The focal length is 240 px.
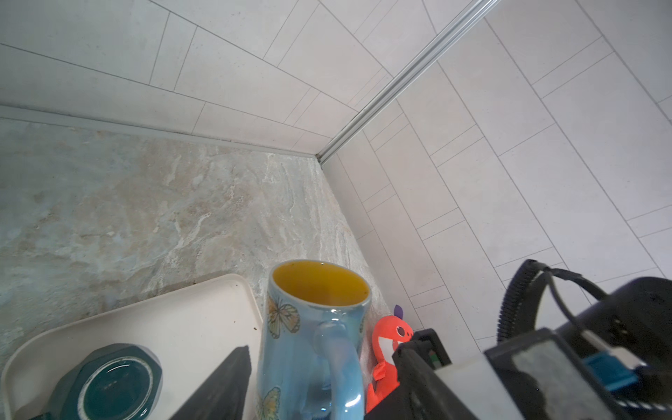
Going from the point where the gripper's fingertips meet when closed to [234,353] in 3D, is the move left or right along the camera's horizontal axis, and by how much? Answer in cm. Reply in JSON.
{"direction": "left", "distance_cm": 3.2}

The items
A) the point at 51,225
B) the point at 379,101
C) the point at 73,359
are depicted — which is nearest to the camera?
the point at 73,359

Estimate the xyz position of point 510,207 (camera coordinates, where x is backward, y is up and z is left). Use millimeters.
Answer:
(-601, 38, -478)

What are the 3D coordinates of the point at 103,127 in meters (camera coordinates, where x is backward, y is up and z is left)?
(-0.389, 0.150, 0.367)

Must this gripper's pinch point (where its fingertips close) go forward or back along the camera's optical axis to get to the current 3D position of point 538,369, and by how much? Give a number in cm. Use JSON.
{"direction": "back", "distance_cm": 1.8}

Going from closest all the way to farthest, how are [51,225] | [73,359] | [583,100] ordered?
1. [73,359]
2. [51,225]
3. [583,100]

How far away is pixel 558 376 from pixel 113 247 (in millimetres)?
445

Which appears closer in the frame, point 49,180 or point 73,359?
point 73,359

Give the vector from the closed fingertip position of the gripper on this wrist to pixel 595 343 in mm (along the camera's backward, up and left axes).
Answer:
(-26, -6, -141)

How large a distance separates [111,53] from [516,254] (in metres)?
0.90

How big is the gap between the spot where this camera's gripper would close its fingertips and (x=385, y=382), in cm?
54.4

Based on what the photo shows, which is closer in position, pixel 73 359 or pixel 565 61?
pixel 73 359

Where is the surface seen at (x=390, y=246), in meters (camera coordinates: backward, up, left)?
(-0.792, -0.074, -0.222)

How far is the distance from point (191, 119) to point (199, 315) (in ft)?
1.22

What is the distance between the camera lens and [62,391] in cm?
18.5

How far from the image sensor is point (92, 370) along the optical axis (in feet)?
0.62

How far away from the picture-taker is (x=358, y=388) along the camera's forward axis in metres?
0.10

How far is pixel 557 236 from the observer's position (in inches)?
21.94

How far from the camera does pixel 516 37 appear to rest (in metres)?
0.56

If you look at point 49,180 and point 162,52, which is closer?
point 49,180

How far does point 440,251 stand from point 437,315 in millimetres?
191

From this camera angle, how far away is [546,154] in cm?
55.3

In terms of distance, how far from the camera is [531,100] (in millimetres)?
557

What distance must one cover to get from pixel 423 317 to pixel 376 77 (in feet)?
2.28

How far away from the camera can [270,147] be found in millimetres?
687

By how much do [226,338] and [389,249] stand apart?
1.867 feet

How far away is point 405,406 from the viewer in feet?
0.28
